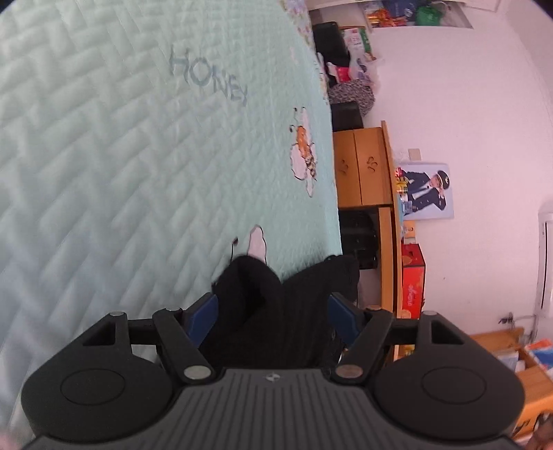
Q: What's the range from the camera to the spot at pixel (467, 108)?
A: around 1340 mm
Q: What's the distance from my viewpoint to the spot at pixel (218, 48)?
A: around 200 mm
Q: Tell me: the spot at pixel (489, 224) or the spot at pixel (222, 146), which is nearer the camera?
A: the spot at pixel (222, 146)
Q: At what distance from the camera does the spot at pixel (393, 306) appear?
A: around 1162 mm
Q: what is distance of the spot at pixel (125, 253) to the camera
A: around 117 mm
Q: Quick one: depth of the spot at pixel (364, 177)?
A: around 1203 mm
